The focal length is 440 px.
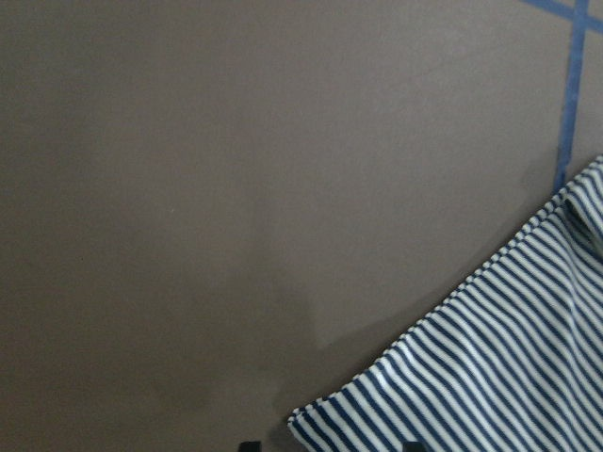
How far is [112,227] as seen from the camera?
0.651ft

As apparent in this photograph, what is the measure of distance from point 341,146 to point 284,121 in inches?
1.26

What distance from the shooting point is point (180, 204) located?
20.6cm

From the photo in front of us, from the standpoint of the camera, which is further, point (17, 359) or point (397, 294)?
point (397, 294)

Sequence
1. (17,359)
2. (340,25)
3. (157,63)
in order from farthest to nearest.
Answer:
(340,25)
(157,63)
(17,359)

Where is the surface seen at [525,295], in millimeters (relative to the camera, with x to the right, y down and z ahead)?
(115, 34, 225)

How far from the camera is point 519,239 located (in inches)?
9.15

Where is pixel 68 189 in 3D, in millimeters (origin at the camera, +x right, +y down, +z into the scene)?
(-105, -17, 197)

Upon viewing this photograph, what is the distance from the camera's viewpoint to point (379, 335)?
8.48 inches

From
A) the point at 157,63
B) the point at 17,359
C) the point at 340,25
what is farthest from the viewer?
the point at 340,25

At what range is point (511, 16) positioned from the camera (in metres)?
0.26

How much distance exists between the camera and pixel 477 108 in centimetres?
24.6

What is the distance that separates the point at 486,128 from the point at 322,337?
0.15 m

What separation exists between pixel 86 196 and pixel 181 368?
8.9 centimetres

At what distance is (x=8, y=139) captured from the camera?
19.5cm

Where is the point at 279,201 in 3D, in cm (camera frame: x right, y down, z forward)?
(-1.1, -1.3, 21.5)

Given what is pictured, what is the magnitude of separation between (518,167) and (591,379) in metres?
0.12

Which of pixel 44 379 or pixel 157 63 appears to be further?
pixel 157 63

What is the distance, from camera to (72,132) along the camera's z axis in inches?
7.91

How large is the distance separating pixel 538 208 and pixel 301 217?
0.14 metres

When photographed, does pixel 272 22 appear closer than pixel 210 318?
No

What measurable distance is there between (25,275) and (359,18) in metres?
0.21

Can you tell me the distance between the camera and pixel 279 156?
0.718 ft
